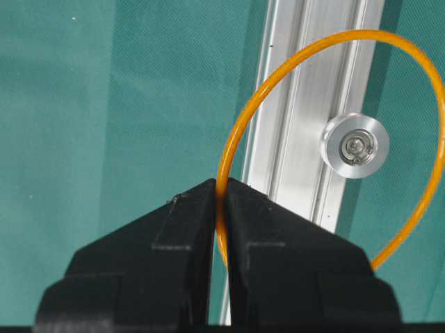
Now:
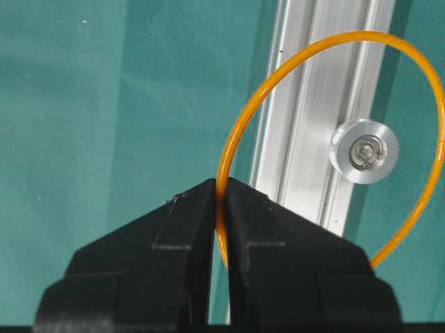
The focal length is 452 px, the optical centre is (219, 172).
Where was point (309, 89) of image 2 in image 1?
[299, 84]
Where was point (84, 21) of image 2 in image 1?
[73, 18]
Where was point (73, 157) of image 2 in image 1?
[64, 155]
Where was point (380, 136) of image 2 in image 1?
[370, 130]
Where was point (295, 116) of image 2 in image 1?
[286, 111]
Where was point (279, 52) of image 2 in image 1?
[270, 47]
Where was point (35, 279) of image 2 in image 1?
[28, 277]
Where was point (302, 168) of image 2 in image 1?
[294, 164]
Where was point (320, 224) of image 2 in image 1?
[313, 220]
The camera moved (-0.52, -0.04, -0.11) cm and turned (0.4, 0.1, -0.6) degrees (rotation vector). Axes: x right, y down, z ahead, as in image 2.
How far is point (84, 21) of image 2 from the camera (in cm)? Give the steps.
In image 1: (73, 18)
Lens distortion: small
Corrected for the turn = (73, 18) rotated by (-0.4, -0.1, 0.6) degrees = (74, 20)
Disparity in x = 74 − 84 = -10 px
Pixels from centre = 74 − 219 = -145 px
Depth = (focal length × move right − pixels from centre × move ahead) / disparity = (452 × (-0.52) − (-145) × (-0.11)) / (-10) = (-235.04 − 15.95) / (-10) = -250.99 / (-10) = 25.1 cm
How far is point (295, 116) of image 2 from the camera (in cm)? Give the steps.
In image 1: (286, 111)
Lens distortion: small
Corrected for the turn = (286, 111) rotated by (-0.4, -0.1, 0.6) degrees = (286, 115)
Disparity in x = 286 − 295 = -9 px, too small to triangulate
Depth ≈ 25.5 cm
